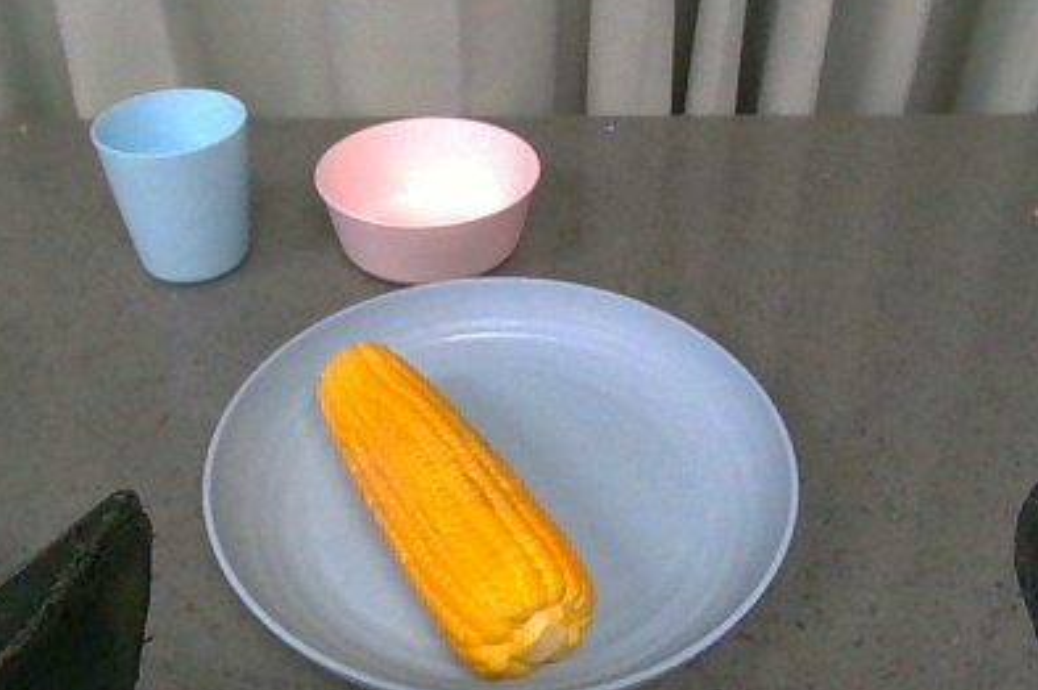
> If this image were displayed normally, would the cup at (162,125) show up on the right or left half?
left
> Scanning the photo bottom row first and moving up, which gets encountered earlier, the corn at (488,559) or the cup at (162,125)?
the corn
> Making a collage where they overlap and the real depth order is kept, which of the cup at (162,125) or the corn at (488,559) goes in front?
the corn
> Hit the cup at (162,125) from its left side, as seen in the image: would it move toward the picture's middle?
yes
